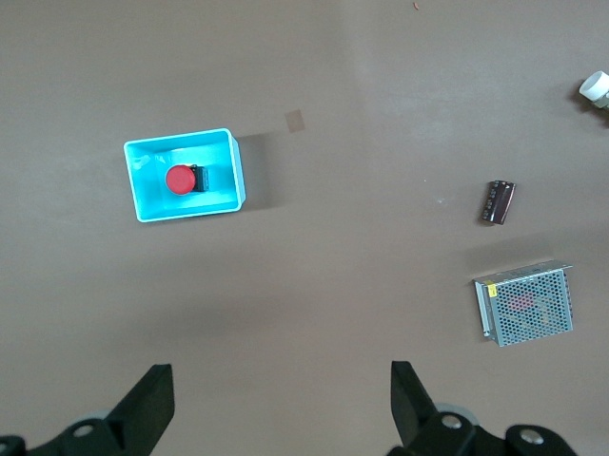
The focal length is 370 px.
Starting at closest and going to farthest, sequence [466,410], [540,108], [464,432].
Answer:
[464,432] < [540,108] < [466,410]

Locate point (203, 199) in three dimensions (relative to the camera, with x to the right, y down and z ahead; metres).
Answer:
(-0.158, -0.049, 0.559)

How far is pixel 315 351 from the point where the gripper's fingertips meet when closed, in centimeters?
44.6

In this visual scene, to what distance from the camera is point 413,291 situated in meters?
0.57

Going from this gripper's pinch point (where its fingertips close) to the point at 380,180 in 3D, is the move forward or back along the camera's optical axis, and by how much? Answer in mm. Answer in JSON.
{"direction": "forward", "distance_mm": 383}

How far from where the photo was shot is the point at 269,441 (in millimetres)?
618

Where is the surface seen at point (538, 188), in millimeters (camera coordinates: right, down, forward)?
(341, -65, 542)

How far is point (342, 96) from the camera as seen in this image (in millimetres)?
531

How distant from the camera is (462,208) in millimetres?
550

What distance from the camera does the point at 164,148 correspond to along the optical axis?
53.2cm

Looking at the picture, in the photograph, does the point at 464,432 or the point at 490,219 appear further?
the point at 490,219

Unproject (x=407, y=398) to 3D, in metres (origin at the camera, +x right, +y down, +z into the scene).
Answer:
(0.034, 0.056, 0.123)

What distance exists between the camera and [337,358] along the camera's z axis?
1.942ft

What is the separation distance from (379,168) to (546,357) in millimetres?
403

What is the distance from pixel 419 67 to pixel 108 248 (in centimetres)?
54.0

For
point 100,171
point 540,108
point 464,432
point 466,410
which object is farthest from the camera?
point 466,410

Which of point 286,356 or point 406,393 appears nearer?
point 406,393

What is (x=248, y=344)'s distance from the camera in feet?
1.95

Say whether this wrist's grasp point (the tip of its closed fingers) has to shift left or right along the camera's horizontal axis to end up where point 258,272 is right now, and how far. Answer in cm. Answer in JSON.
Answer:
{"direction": "left", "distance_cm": 6.6}

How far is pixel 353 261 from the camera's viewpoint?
568 mm

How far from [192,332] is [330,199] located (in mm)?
308

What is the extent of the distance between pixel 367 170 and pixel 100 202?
1.352 feet

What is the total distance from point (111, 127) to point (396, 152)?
42.5 centimetres

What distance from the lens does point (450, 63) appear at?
51.9 cm

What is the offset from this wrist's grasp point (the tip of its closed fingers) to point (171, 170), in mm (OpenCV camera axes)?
(-166, -142, 314)

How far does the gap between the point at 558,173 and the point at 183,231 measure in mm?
568

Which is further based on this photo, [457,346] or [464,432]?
[457,346]
